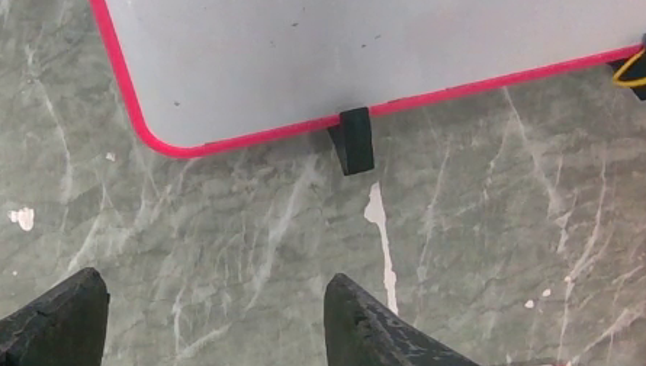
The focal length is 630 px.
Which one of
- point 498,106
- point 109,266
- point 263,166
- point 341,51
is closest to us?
point 341,51

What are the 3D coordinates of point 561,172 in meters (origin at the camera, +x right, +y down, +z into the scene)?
(0.122, -0.005, 0.346)

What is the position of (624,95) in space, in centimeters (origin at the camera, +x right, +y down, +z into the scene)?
(15.9, -4.6, 35.8)

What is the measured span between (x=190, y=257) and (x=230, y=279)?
0.02 meters

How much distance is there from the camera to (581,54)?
1.040 feet

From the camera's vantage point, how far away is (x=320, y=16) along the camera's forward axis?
0.863 ft

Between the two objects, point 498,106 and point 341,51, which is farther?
point 498,106

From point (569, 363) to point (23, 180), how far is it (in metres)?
0.29

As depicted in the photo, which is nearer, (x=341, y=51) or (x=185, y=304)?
(x=341, y=51)

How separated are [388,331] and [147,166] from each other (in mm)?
233

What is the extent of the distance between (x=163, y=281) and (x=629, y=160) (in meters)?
0.25

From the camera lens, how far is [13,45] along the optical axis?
0.31 meters

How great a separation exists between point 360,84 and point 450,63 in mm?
43

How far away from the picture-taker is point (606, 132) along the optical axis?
35.3cm

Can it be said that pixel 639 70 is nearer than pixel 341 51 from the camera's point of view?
No

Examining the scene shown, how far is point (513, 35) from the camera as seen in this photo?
0.976 ft

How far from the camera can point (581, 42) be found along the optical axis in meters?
0.31

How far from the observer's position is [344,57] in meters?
0.28

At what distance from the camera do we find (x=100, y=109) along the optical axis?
12.30 inches

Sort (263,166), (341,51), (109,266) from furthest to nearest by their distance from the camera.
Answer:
(263,166)
(109,266)
(341,51)

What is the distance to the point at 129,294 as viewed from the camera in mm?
300

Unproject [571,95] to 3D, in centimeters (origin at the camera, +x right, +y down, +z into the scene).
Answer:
(13.0, -4.6, 35.3)

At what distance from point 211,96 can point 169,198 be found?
0.215 ft
